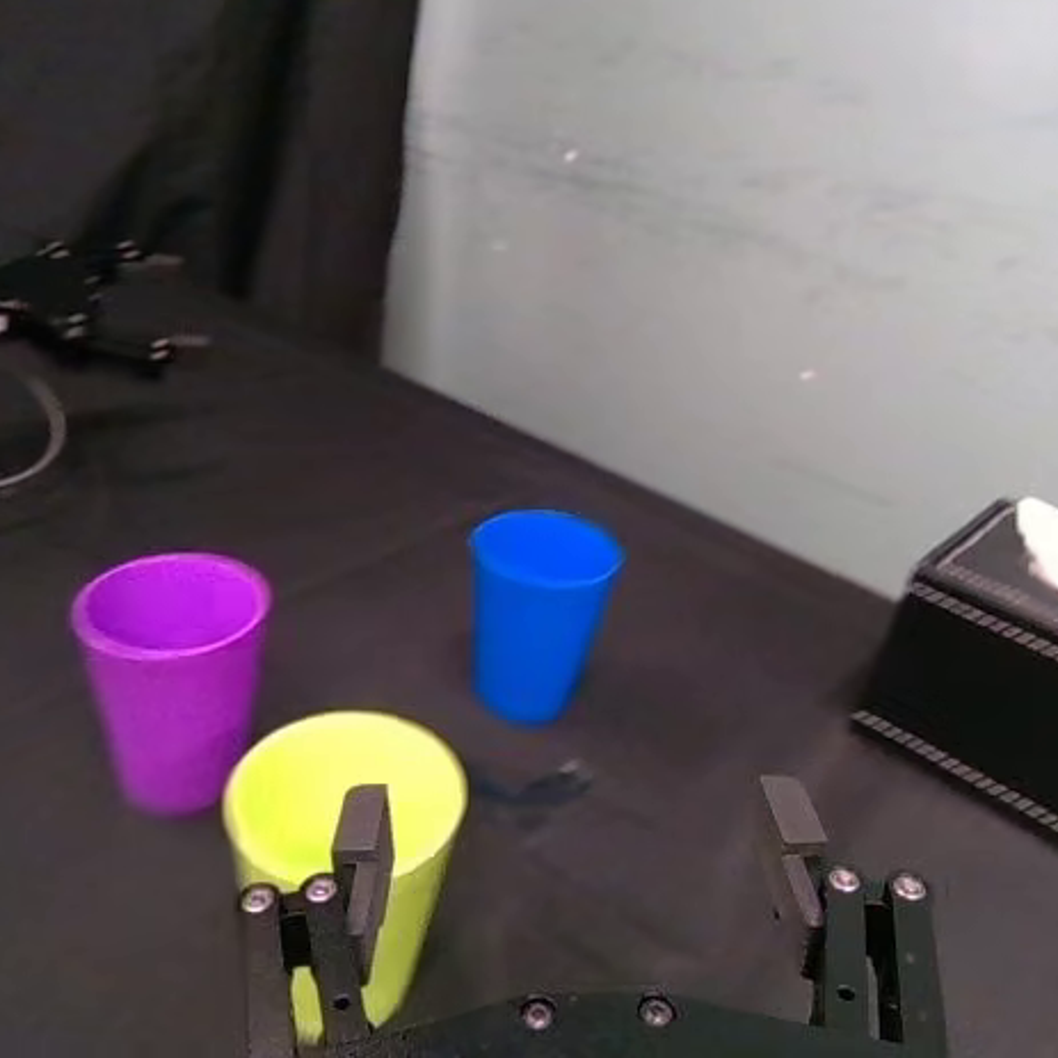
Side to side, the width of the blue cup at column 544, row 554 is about 0.054m.
